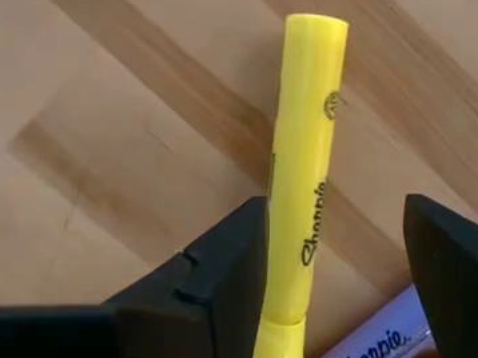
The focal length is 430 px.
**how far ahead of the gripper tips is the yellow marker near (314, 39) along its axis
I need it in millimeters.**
22 mm along the approach axis.

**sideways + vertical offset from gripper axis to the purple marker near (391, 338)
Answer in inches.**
Move 0.7 in right and 2.1 in down.

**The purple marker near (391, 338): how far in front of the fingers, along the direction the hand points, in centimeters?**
Around 1.1 cm forward.

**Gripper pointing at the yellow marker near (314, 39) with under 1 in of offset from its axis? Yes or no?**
no

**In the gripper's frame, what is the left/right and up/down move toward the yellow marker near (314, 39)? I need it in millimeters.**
It's 7 mm left and 39 mm up.

